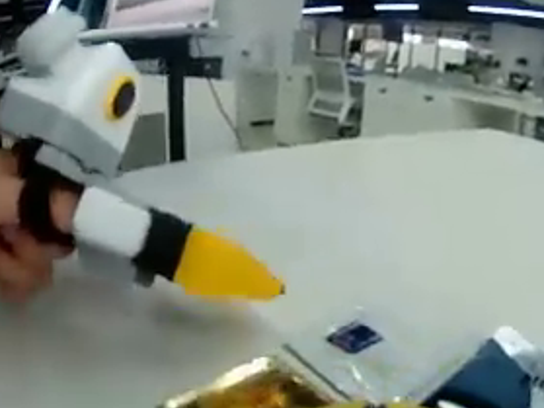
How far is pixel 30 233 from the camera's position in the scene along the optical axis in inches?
6.97

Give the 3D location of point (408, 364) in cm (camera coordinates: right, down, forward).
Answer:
(6.4, 7.8, 17.9)

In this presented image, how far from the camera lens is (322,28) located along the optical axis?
16.502 feet

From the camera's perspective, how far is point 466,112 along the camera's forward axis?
8.178 ft

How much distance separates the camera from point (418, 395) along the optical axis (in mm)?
159

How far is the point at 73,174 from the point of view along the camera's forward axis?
177 millimetres

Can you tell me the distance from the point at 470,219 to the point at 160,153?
1895 millimetres

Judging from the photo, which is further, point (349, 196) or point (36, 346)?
point (349, 196)

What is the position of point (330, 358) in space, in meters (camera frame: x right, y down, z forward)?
(0.026, 0.075, 0.188)

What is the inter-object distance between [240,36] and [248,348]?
180.64 inches

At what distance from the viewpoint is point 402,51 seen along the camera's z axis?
185.52 inches

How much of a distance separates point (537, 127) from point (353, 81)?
1569 millimetres

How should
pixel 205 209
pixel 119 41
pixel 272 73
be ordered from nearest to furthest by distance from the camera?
pixel 205 209, pixel 119 41, pixel 272 73

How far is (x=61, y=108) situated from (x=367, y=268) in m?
0.215

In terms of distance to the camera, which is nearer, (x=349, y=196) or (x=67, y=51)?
(x=67, y=51)

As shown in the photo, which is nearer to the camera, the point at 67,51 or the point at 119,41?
the point at 67,51

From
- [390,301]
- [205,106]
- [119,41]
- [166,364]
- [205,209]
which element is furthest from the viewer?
[205,106]

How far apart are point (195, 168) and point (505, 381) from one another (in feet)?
1.410

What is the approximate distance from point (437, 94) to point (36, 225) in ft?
8.891

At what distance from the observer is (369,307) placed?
0.229m

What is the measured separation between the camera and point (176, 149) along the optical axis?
2.774 feet

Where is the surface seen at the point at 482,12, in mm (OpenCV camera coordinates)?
(2588, -2578, 4420)

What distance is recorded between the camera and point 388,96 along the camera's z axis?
2.816 meters
